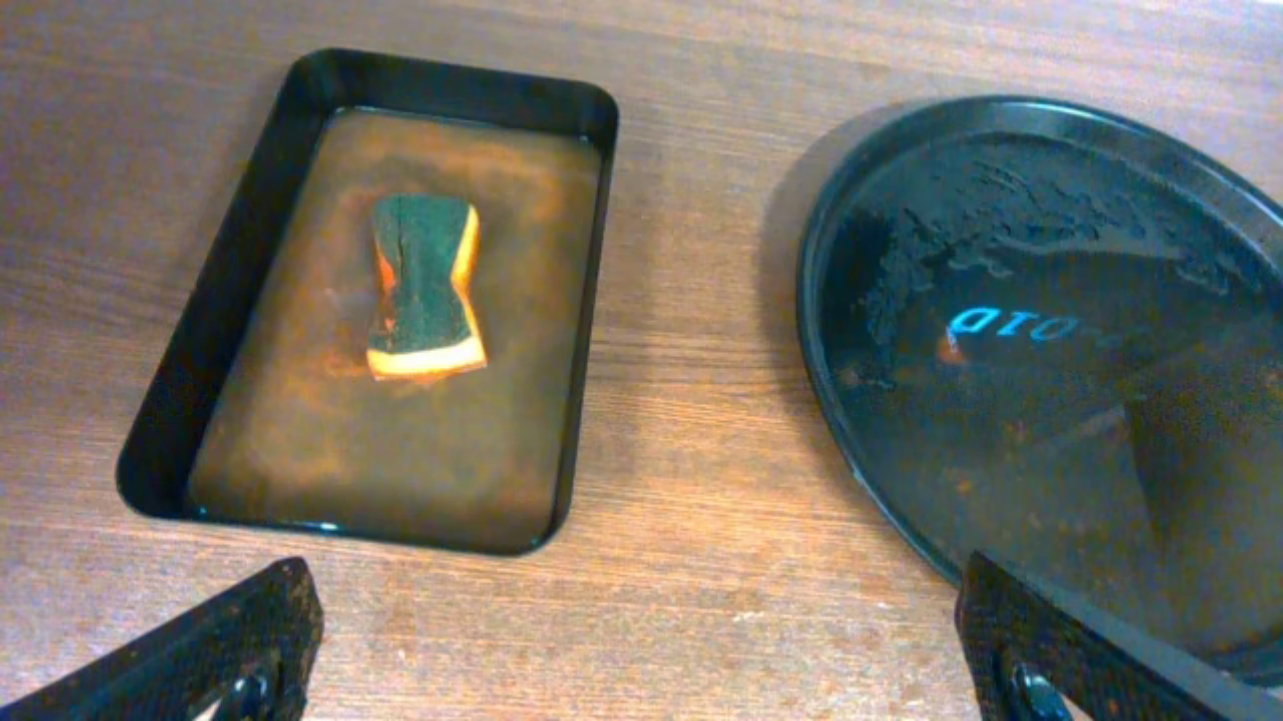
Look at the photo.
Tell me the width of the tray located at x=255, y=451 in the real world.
187 mm
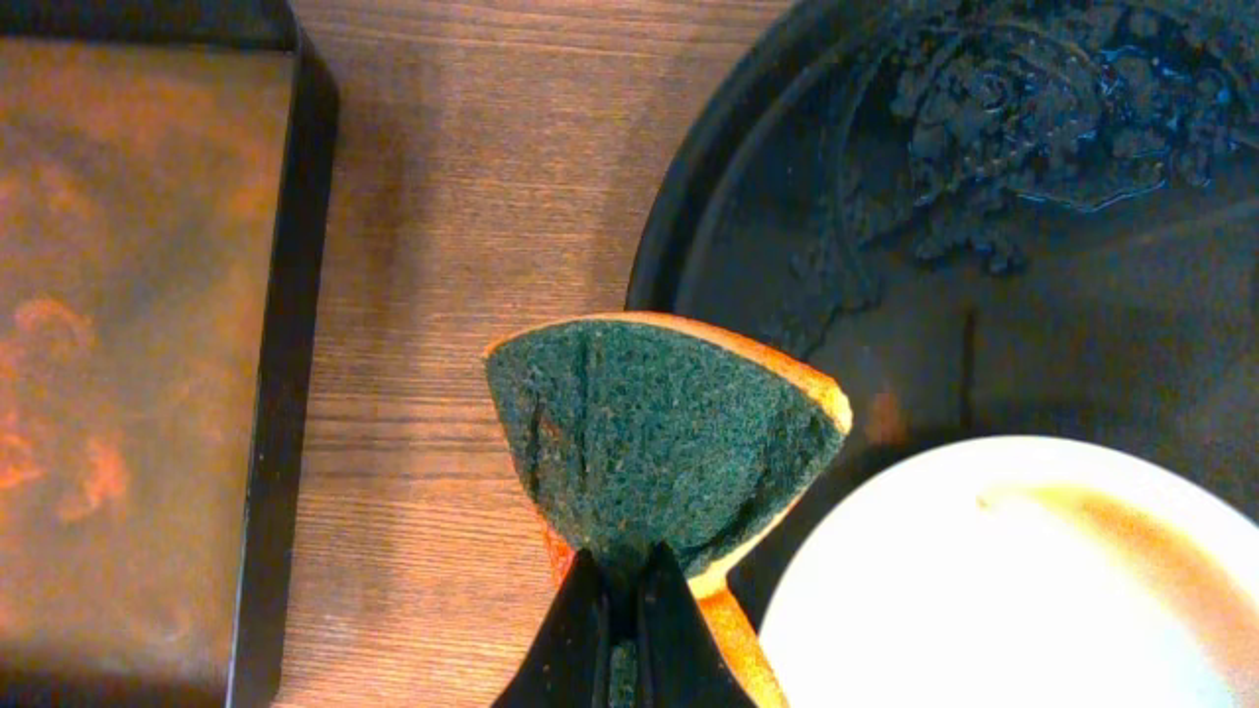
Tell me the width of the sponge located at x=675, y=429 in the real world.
36 mm
